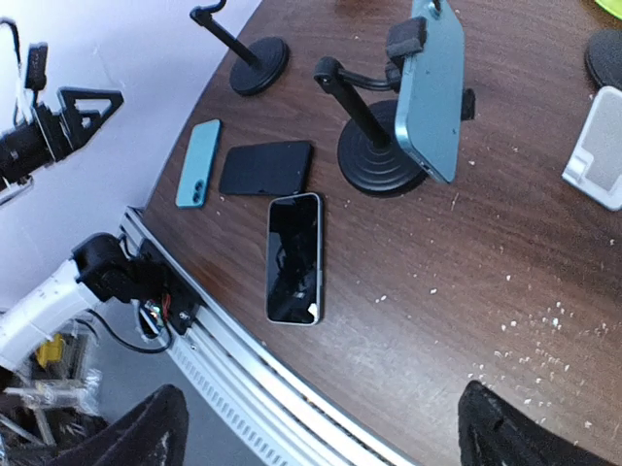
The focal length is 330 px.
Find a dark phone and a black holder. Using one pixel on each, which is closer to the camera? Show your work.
Dark phone: pixel (294, 216), depth: about 38.1 cm
Black holder: pixel (259, 65), depth: about 46.2 cm
Compare the depths: 38.1 < 46.2
Closer: dark phone
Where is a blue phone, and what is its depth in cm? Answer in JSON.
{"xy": [192, 186], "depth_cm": 49.1}
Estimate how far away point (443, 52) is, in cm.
18.9
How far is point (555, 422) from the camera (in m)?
0.206
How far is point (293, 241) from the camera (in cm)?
37.7
